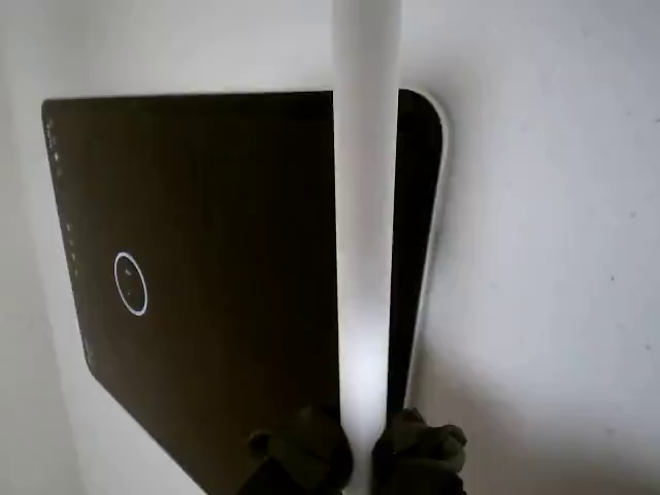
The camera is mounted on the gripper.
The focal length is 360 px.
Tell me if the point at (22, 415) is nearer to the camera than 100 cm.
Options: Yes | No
Yes
